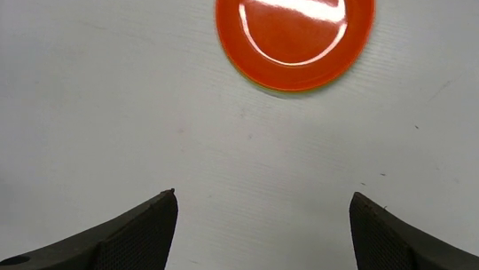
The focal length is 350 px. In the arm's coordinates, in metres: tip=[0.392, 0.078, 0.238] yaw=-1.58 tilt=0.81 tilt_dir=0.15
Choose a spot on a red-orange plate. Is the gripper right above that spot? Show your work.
Red-orange plate: pixel (295, 2)
Going straight down, the gripper lands at: (305, 158)
Offset right in the image ≈ -0.010 m
Offset up in the image ≈ 0.154 m
Image right, in the arm's axes = (cos(yaw), sin(yaw)) = (cos(-1.58), sin(-1.58)) = (-0.009, -1.000)
Image up, in the arm's axes = (-sin(yaw), cos(yaw)) = (1.000, -0.009)
Move = offset right × image right + offset up × image up = -0.010 × (-0.009, -1.000) + 0.154 × (1.000, -0.009) = (0.154, 0.009) m
Goal = tip + move = (0.392, 0.078) + (0.154, 0.009) = (0.546, 0.087) m
Distance to move = √(0.154² + 0.009²) = 0.154 m
Lined up (within 0.02 m)? 0.154 ≥ 0.02, so no
